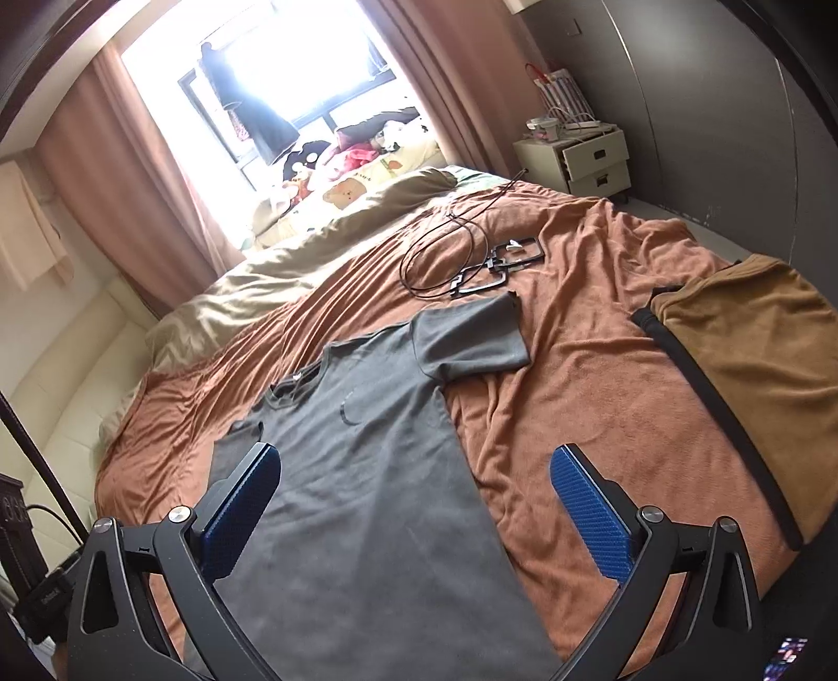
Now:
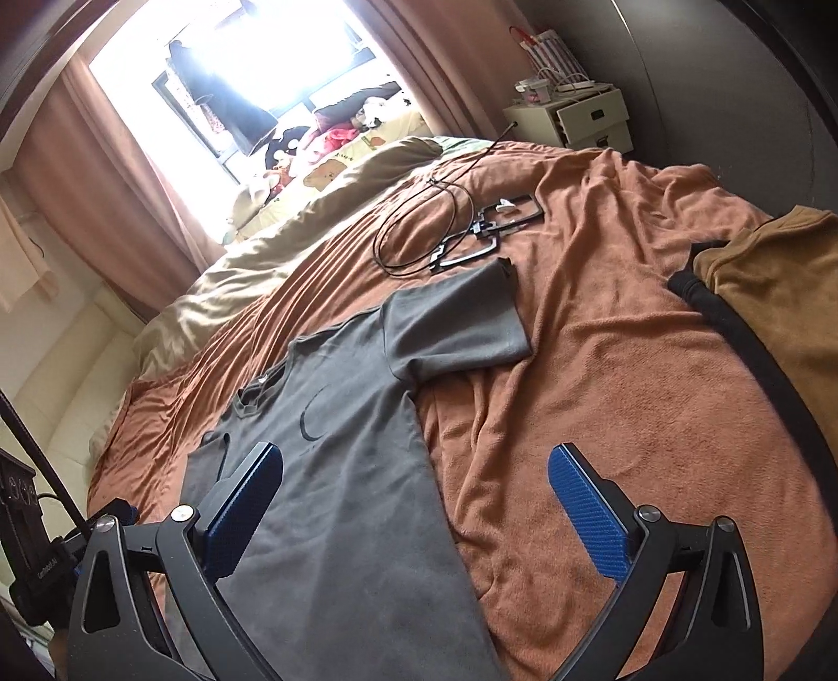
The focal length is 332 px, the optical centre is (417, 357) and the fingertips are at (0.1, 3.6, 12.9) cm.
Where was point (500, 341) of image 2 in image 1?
[507, 353]
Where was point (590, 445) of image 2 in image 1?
[568, 423]
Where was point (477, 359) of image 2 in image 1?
[490, 365]
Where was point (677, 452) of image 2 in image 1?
[628, 428]
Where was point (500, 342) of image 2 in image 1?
[508, 354]
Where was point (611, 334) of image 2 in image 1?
[587, 351]
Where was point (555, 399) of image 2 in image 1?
[545, 393]
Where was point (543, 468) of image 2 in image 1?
[537, 436]
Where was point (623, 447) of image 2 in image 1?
[591, 424]
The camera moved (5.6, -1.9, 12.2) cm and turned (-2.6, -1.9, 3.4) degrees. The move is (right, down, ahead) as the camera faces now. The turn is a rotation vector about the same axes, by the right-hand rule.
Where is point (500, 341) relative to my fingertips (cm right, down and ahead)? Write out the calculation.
Same point in image 1: (507, 353)
Lens distortion: too large to triangulate
Depth ≈ 32.3 cm
Right of the camera ≈ 8.2 cm
Down from the camera ≈ -1.7 cm
From the fingertips = (right, down, depth) − fingertips = (8.2, -1.7, 32.3) − (0.1, 3.6, 12.9) = (8.1, -5.3, 19.4) cm
If I closed now, would that point be between the fingertips? no
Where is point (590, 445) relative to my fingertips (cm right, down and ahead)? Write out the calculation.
Same point in image 1: (568, 423)
Lens distortion: too large to triangulate
Depth ≈ 23.2 cm
Right of the camera ≈ 13.8 cm
Down from the camera ≈ 6.9 cm
From the fingertips = (right, down, depth) − fingertips = (13.8, 6.9, 23.2) − (0.1, 3.6, 12.9) = (13.7, 3.3, 10.3) cm
If I closed now, would that point be between the fingertips? no
